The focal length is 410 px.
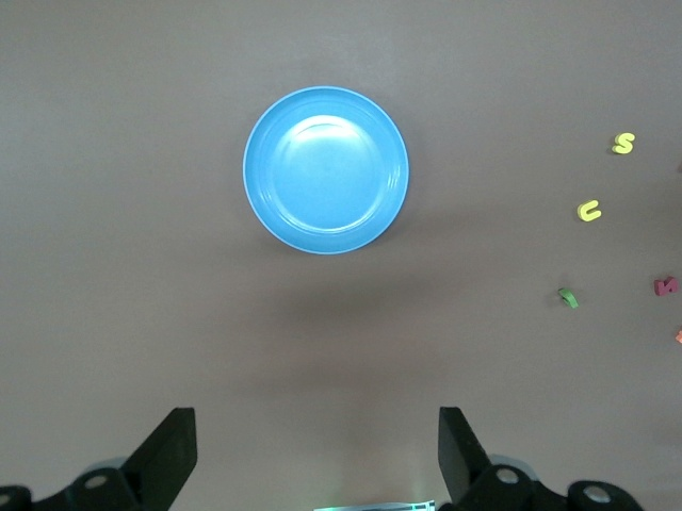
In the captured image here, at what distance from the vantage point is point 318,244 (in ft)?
1.709

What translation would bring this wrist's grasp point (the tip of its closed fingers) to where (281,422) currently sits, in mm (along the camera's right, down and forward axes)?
(-83, 179, 448)

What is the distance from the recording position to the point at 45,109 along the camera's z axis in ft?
1.629

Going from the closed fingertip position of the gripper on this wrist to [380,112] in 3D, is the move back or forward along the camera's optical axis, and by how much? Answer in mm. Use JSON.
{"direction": "forward", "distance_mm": 309}

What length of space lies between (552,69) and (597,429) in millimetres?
515

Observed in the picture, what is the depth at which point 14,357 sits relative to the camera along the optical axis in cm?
58.7

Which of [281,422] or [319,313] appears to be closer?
[319,313]

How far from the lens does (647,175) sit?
0.514m

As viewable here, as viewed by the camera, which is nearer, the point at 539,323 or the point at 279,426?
the point at 539,323

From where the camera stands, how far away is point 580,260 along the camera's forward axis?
544 mm

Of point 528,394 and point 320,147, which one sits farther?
point 528,394

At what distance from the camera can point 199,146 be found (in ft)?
1.665

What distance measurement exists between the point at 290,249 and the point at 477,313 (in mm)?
269

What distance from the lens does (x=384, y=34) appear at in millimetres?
474

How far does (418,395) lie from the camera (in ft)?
1.965

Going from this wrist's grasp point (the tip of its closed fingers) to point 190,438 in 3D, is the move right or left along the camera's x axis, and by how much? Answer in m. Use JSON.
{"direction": "left", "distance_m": 0.045}

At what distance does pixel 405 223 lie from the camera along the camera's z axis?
1.744ft

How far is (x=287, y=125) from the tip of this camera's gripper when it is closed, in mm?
400

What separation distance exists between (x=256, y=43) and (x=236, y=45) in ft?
0.078

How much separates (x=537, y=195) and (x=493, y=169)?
67 mm

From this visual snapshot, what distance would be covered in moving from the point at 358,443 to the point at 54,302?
477 millimetres

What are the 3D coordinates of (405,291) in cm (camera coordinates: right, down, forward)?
(8.2, 4.2, 55.6)

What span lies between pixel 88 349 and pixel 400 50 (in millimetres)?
577

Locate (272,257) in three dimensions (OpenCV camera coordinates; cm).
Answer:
(-9.5, -0.4, 54.5)

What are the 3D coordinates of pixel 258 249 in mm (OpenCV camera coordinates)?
(-113, -14, 542)
